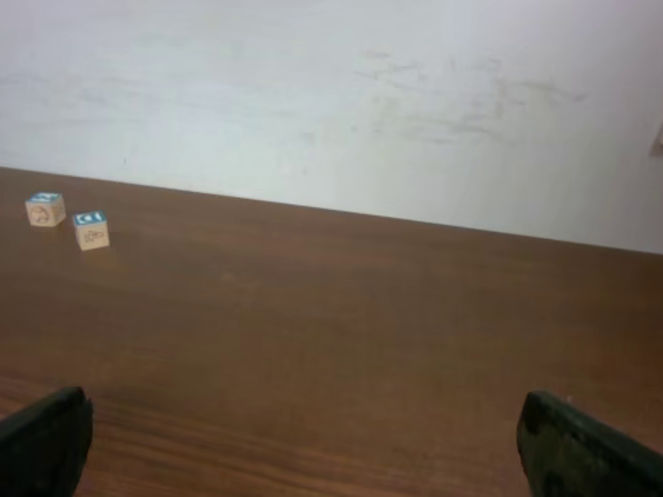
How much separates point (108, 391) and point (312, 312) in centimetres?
18.3

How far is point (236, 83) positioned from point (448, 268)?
0.35 m

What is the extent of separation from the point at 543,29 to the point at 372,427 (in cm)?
46.7

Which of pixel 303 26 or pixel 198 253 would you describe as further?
pixel 303 26

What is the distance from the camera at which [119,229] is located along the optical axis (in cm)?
51.5

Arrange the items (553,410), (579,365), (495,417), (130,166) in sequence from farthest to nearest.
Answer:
(130,166)
(579,365)
(495,417)
(553,410)

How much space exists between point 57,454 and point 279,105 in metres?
0.55

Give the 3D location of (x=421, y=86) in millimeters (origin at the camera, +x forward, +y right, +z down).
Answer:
(551, 109, -197)

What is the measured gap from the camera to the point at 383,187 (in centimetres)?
61.6

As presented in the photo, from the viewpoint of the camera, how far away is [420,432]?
309 millimetres

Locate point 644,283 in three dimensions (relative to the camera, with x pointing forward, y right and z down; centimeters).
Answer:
(53.4, 35.8, 4.0)

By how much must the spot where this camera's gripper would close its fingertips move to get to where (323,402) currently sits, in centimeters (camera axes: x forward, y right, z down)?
(22.7, 0.1, 7.6)

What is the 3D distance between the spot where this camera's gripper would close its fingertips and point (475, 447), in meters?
0.25

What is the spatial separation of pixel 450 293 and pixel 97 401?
339 mm

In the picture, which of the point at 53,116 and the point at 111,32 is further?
the point at 53,116

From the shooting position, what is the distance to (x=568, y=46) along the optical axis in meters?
0.52

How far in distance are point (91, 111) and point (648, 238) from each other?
30.42 inches

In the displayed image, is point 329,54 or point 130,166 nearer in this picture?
point 329,54

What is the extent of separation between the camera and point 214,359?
347mm

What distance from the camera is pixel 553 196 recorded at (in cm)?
59.8

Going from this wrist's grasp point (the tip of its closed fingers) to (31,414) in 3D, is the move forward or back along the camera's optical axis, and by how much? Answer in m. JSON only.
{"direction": "back", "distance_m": 0.021}

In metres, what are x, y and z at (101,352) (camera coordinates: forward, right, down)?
(0.338, -0.180, 0.081)

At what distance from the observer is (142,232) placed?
1.699 feet

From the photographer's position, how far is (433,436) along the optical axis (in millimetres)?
308

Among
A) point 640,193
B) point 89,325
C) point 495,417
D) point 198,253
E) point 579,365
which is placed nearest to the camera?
point 495,417

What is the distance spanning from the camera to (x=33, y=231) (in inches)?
19.31

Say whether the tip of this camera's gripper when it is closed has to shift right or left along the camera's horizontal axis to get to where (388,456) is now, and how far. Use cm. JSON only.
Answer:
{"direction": "right", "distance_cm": 4.3}
